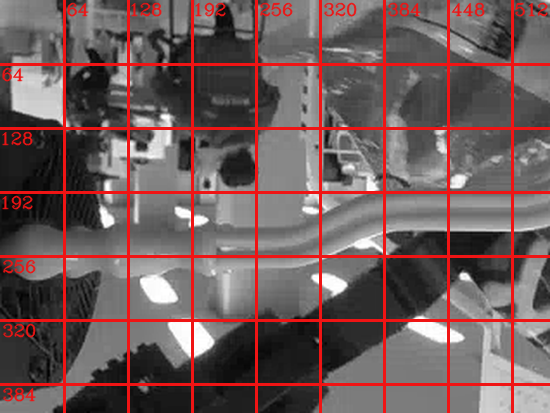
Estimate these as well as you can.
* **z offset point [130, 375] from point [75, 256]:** 97 millimetres.
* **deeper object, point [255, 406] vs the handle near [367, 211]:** Point [255, 406].
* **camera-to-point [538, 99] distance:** 207 millimetres.
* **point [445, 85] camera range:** 218 millimetres.
